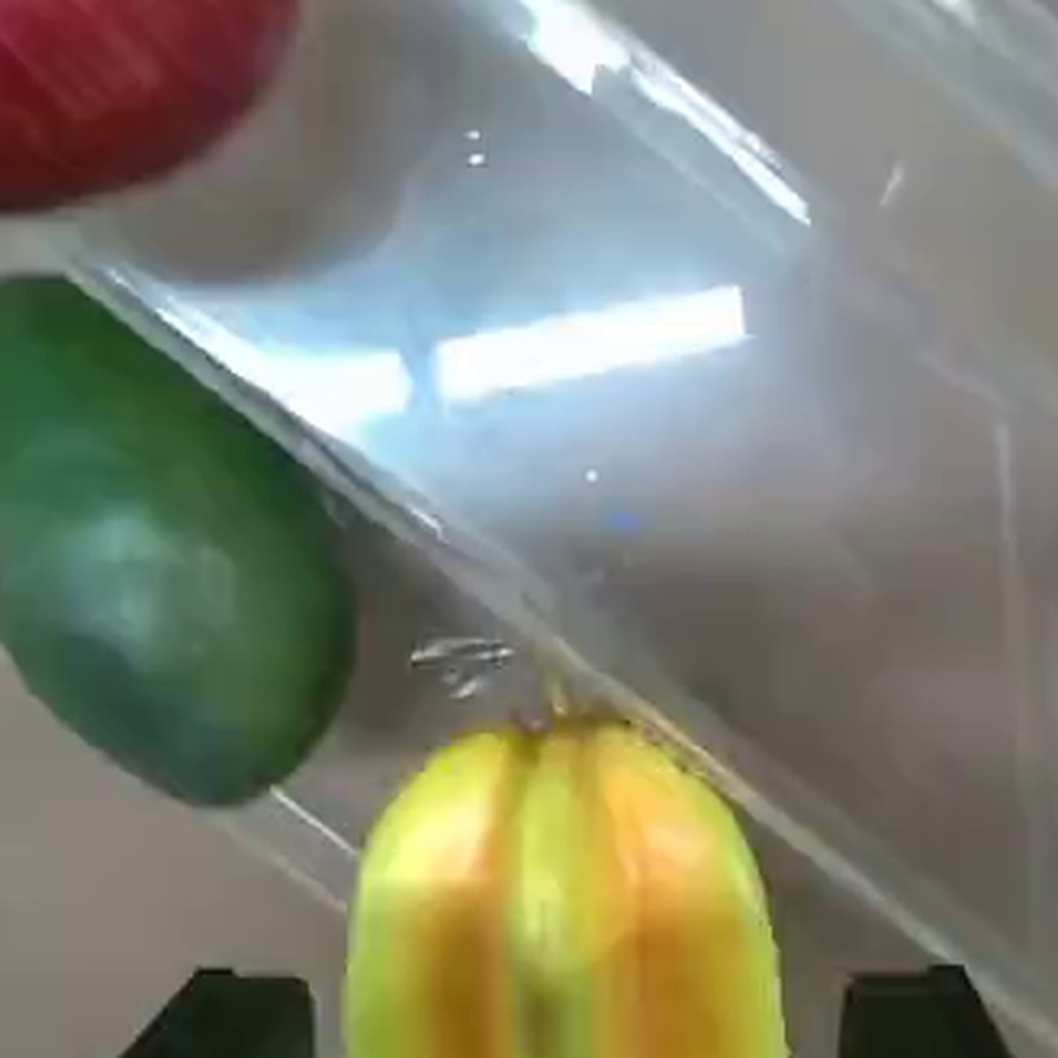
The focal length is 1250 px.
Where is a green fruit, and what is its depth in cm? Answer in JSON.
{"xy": [159, 577], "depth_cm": 19.1}
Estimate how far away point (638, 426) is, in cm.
27.0
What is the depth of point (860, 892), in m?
0.28
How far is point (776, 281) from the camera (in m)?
0.27
